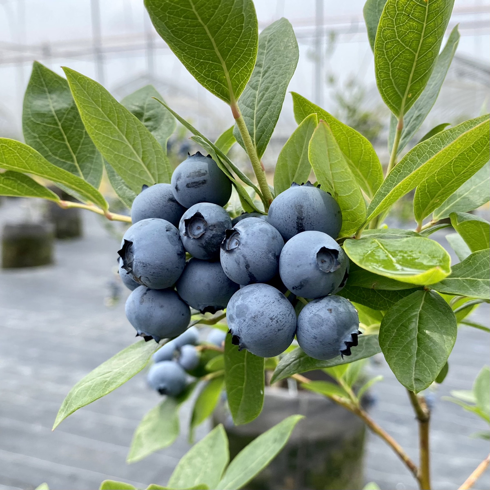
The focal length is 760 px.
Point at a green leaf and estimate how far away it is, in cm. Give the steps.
Position in the image: (268, 83)
Edges: (259, 157), (285, 18)
Apparent size = sqrt((285 - 259)^2 + (157 - 18)^2) = 141 px
True size: about 4.1 cm
Distance = focal length * true size / apparent size = 760 * 4.1 / 141 = 22.1 cm
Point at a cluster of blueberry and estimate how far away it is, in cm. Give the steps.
Position in the image: (237, 265)
Edges: (125, 232), (353, 306)
Apparent size = sqrt((353 - 125)^2 + (306 - 232)^2) = 240 px
True size: about 6.0 cm
Distance = focal length * true size / apparent size = 760 * 6.0 / 240 = 19.0 cm
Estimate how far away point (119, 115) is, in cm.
21.4
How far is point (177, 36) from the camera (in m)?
0.186
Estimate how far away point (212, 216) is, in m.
0.193
